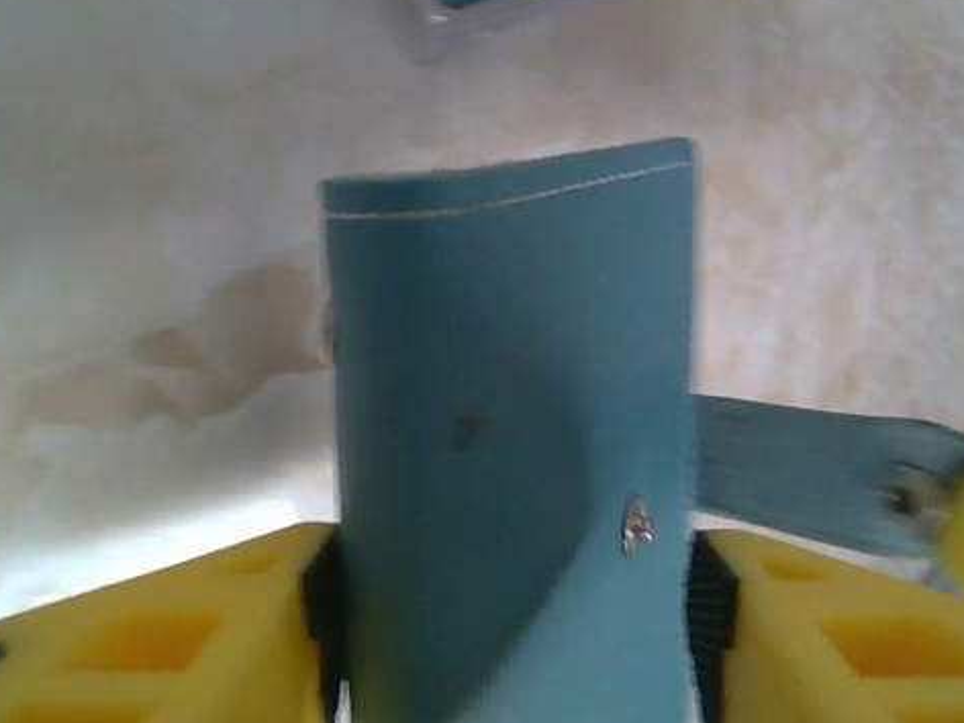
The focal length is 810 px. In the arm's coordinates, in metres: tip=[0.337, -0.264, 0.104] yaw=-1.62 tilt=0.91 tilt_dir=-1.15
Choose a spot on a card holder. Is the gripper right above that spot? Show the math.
Card holder: at (489, 348)
Where the gripper would land: (522, 565)
Offset right in the image ≈ -0.007 m
Offset up in the image ≈ 0.028 m
Image right, in the arm's axes = (cos(yaw), sin(yaw)) = (cos(-1.62), sin(-1.62)) = (-0.049, -0.999)
Image up, in the arm's axes = (-sin(yaw), cos(yaw)) = (0.999, -0.049)
Move = offset right · image right + offset up · image up = -0.007 · (-0.049, -0.999) + 0.028 · (0.999, -0.049) = (0.028, 0.006) m
New position = tip + move = (0.337, -0.264) + (0.028, 0.006) = (0.365, -0.258) m
Distance to move = √(0.028² + 0.006²) = 0.029 m
Lined up (within 0.02 m)? 0.029 ≥ 0.02, so no
